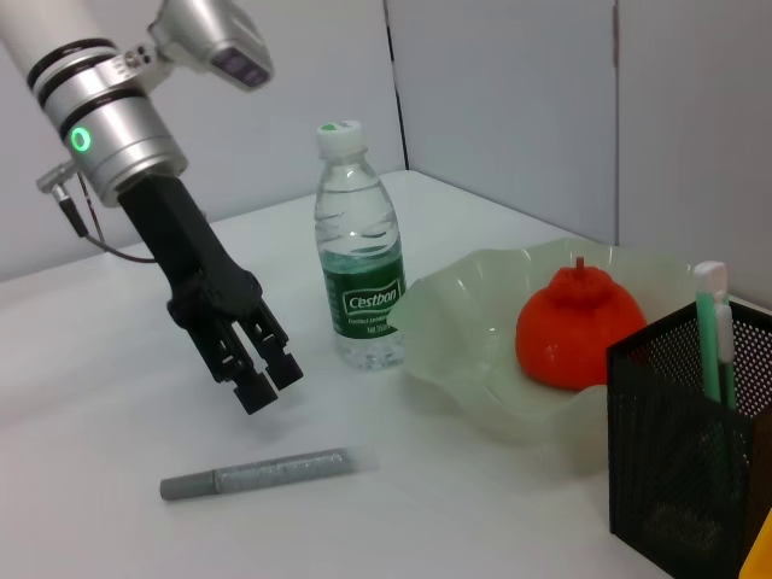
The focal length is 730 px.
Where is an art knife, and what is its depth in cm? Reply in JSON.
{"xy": [259, 472], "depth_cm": 43.9}
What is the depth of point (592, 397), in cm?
38.5
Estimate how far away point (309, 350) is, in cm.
58.8
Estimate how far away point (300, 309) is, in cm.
65.7
